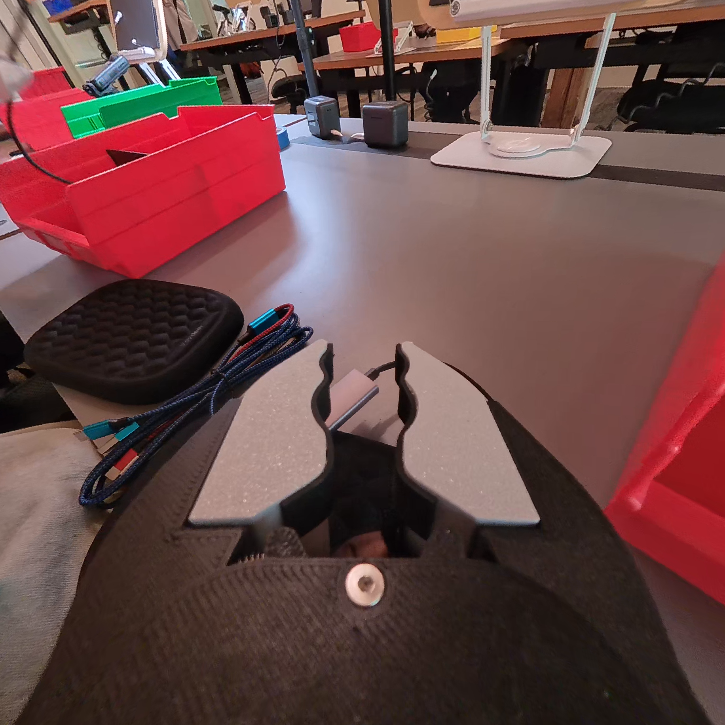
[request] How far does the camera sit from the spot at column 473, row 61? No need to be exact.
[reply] 59 inches
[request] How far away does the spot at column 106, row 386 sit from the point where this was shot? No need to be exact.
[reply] 9 inches
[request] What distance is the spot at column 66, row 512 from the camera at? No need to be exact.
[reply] 7 inches
